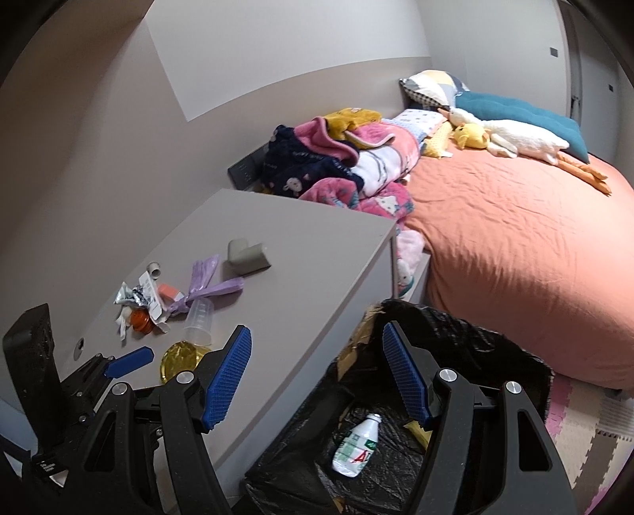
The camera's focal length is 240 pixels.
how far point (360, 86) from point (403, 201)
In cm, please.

71.7 centimeters

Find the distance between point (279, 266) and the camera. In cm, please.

34.6 centimeters

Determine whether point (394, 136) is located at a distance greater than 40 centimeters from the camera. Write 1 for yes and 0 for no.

1

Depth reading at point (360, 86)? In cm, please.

92.2 centimeters

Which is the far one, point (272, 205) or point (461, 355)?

point (272, 205)

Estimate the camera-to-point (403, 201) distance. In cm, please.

68.3 centimeters

